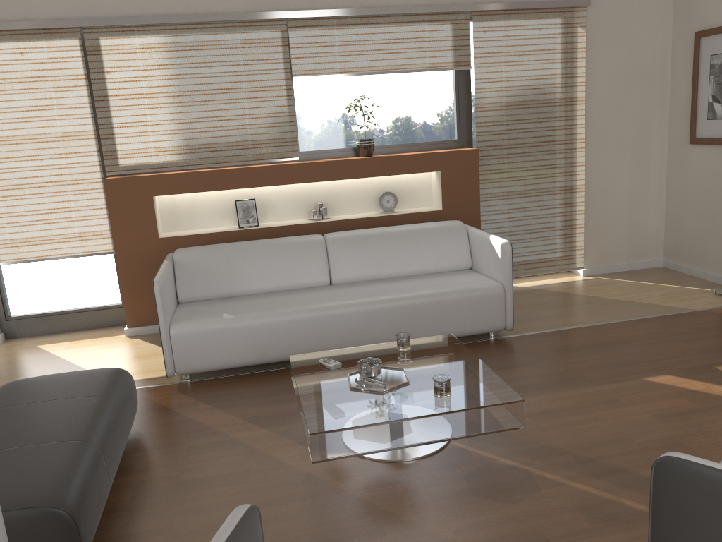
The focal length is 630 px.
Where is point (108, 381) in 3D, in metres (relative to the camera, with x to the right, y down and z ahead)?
(-1.22, 0.53, 3.01)

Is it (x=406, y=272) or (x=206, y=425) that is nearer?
(x=206, y=425)

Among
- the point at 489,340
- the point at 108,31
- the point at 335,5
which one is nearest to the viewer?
the point at 489,340

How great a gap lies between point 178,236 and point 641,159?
3984 mm

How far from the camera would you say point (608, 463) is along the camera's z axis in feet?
8.60

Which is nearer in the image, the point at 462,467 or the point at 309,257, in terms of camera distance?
the point at 462,467

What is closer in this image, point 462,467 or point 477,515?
point 477,515

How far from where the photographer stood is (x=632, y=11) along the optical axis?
5.19 meters

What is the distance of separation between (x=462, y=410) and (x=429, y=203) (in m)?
3.04

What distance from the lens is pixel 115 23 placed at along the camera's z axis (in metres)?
4.42

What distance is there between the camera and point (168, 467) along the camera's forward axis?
2.84 meters

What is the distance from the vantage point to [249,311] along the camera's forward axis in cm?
385

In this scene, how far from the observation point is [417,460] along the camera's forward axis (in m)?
2.75

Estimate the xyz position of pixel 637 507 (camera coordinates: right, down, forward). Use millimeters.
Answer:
(1028, 876, 2322)

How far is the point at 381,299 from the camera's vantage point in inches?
155

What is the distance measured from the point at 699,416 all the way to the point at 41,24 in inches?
185

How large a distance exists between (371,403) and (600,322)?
2365mm

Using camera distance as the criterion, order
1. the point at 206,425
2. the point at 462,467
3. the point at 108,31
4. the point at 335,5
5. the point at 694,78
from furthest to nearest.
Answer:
the point at 694,78 > the point at 335,5 > the point at 108,31 > the point at 206,425 > the point at 462,467

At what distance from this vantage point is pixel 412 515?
237 cm

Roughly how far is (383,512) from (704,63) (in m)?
4.50

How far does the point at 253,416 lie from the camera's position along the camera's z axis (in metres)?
3.30

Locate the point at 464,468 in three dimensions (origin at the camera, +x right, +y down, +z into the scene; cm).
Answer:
(44, 84, 266)

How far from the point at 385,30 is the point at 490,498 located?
11.9 ft
